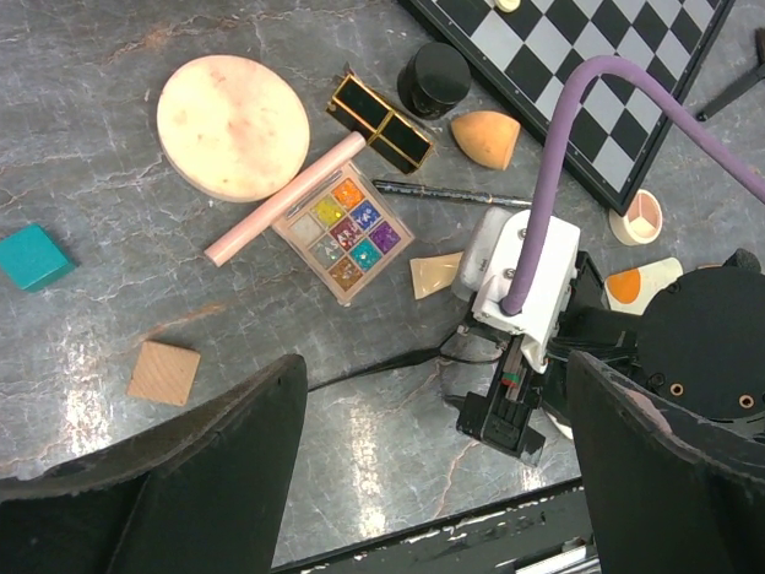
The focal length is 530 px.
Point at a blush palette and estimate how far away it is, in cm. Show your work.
Position in the image: (343, 232)
Edge pixels: (310, 192), (380, 271)
Size in the image = √((380 − 310)² + (271 − 192)²) = 106 px
Real size ≈ 7.0 cm
Distance = focal length × real size ÷ size in the image = 530 × 7.0 ÷ 106 = 35.0 cm
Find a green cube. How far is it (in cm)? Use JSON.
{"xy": [26, 254], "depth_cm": 26.4}
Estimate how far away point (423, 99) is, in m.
0.371
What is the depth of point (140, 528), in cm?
6.6
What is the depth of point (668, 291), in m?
0.200
